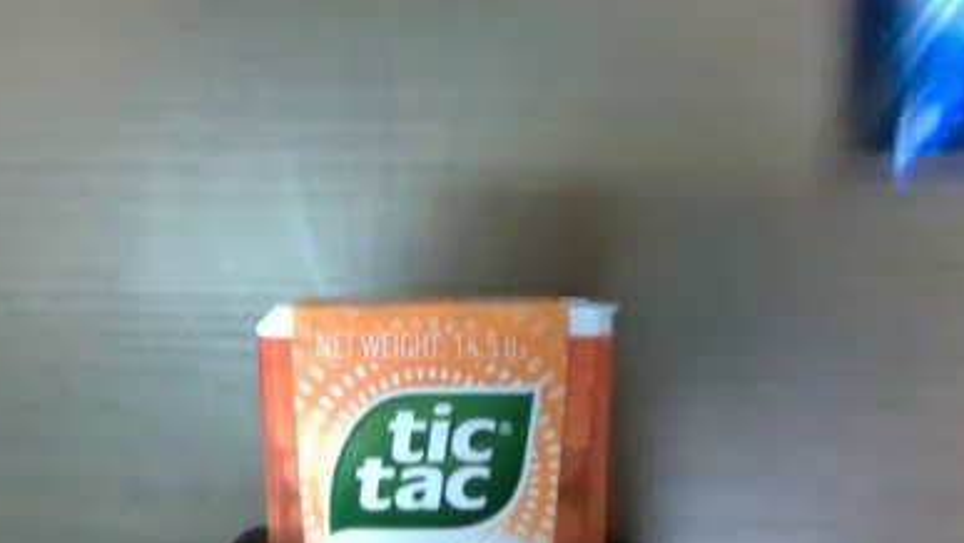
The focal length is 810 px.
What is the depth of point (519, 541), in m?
0.083
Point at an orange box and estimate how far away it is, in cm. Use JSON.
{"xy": [434, 399], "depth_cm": 8.2}
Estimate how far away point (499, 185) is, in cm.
13.8
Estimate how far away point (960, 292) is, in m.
0.135
